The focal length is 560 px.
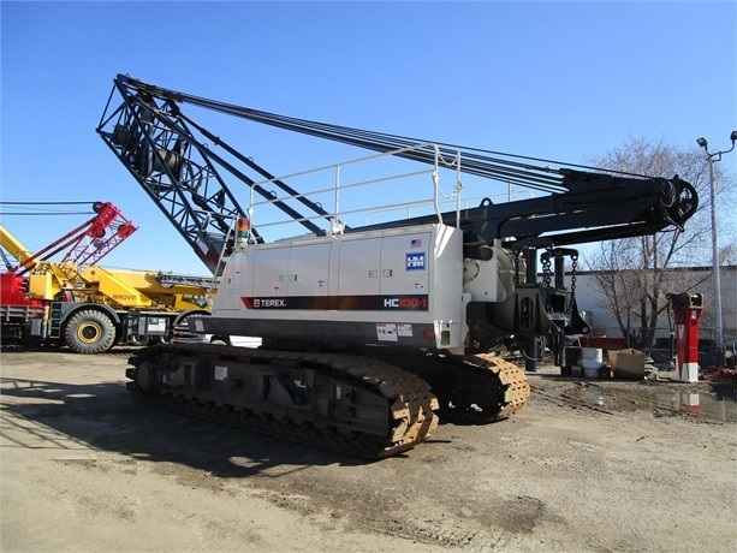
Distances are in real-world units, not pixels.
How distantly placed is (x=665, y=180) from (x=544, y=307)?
6.52ft

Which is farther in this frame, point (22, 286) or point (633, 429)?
point (22, 286)

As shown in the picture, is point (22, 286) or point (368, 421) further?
point (22, 286)

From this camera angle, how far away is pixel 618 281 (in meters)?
26.2

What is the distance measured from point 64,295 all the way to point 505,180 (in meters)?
16.3

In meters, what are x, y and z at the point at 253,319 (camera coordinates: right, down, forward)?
(-1.64, 0.61, 7.97)

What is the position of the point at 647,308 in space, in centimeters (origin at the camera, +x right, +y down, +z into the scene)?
(1337, 153, 2683)

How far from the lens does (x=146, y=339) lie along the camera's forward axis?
19.3m

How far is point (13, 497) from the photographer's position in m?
4.86

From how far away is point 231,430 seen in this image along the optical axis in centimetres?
772

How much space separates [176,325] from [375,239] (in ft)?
46.5

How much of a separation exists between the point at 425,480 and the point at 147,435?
3855mm

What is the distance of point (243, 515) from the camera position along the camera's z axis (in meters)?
4.61

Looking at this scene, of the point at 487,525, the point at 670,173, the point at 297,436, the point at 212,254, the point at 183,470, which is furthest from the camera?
the point at 670,173

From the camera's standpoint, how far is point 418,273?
6.18 m

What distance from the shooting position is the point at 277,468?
6.00 m

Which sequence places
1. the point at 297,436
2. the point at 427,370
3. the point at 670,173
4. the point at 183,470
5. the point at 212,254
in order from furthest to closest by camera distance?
the point at 670,173 > the point at 212,254 > the point at 427,370 > the point at 297,436 > the point at 183,470

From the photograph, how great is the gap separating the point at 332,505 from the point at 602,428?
4983 millimetres

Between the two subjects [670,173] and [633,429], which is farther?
[670,173]

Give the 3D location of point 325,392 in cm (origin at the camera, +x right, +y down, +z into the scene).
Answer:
(-53, 141, 682)

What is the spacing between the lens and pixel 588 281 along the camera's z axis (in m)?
32.0

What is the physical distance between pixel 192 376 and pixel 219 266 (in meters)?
1.80

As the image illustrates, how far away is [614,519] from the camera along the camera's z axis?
4.60 metres
